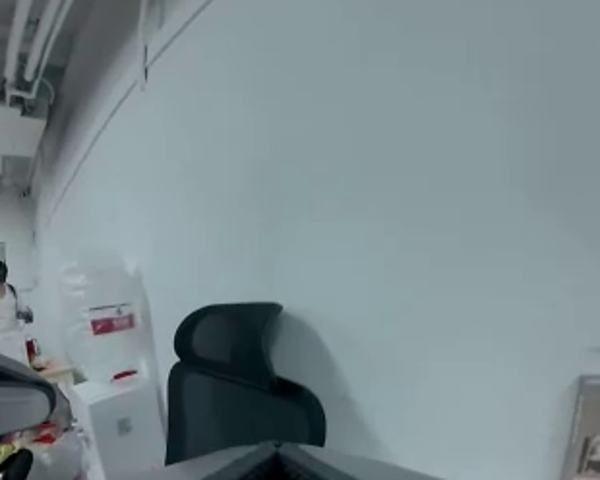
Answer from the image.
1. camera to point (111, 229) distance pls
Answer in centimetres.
Close to 136.0 centimetres.
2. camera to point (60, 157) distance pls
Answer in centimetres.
Close to 245.9 centimetres.
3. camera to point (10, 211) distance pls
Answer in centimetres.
Close to 373.9 centimetres.
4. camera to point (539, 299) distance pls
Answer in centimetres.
Close to 36.5 centimetres.
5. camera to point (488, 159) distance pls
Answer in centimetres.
Close to 42.8 centimetres.
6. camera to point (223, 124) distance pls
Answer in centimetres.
Close to 82.0 centimetres.
